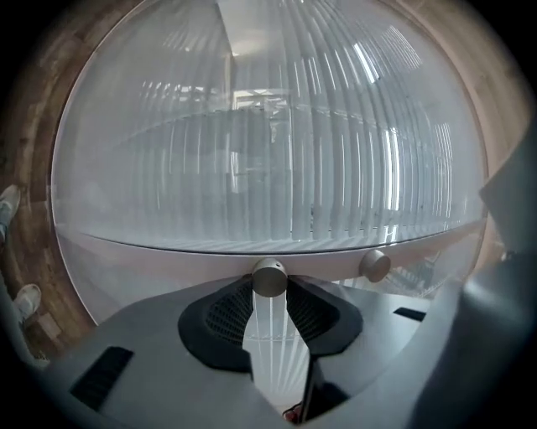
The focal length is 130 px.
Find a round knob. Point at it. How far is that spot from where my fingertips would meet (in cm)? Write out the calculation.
Where the fingertips would meet: at (277, 272), depth ~ 11.0 cm
Round knob: at (268, 277), depth ~ 10.5 cm
Ahead = object depth - fingertip depth = 10.5 - 11.0 = -0.5 cm
Right of the fingertips ~ -0.8 cm
Down from the fingertips ~ 0.3 cm
Total distance = sqrt(ahead**2 + right**2 + down**2) = sqrt((-0.5)**2 + (-0.8)**2 + 0.3**2) = 1.0 cm
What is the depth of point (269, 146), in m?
0.121
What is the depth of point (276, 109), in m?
0.115
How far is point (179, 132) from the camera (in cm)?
11.4
